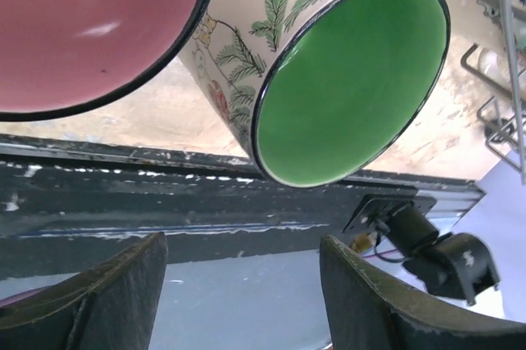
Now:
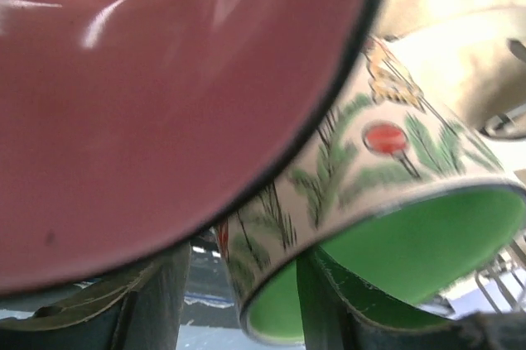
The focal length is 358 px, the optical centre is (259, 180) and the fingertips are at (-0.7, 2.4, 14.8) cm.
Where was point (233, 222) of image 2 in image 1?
[225, 86]
